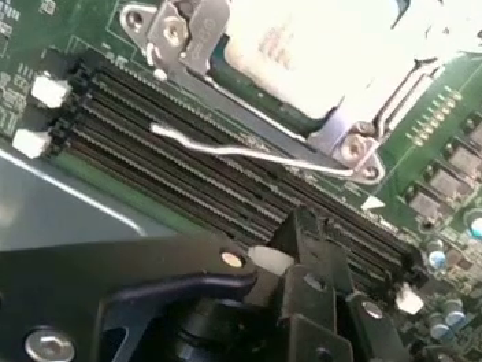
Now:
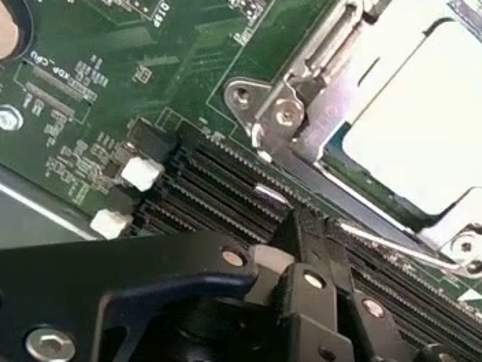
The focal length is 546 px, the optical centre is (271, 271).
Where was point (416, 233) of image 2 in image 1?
[307, 140]
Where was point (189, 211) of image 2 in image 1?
[105, 133]
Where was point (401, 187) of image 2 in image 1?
[286, 95]
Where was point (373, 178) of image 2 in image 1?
[261, 90]
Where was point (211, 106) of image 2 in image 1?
[111, 31]
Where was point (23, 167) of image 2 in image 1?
out of view
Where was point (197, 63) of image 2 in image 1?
out of view
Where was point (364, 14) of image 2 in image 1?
out of view
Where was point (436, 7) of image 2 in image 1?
out of view
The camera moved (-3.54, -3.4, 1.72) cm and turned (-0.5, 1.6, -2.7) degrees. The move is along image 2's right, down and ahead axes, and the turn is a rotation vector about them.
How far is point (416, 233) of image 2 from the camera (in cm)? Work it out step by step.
Match in image 1: (307, 140)
Lens distortion: small
Without the rotation = (307, 140) rotated by (0.5, -1.6, 2.7) degrees = (298, 137)
Parallax in x = 298 − 416 = -118 px
Pixels from centre = 298 − 271 = 27 px
Depth = (focal length × move right − pixels from centre × move ahead) ÷ parallax = (546 × (-3.54) − 27 × 1.72) ÷ (-118) = (-1932.84 − 46.44) ÷ (-118) = -1979.28 ÷ (-118) = 16.8 cm
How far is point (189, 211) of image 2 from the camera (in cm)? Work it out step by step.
Match in image 1: (105, 133)
Lens distortion: small
Without the rotation = (105, 133) rotated by (0.5, -1.6, 2.7) degrees = (95, 119)
Parallax in x = 95 − 189 = -94 px
Pixels from centre = 95 − 271 = -176 px
Depth = (focal length × move right − pixels from centre × move ahead) ÷ parallax = (546 × (-3.54) − (-176) × 1.72) ÷ (-94) = (-1932.84 − (-302.72)) ÷ (-94) = -1630.12 ÷ (-94) = 17.3 cm
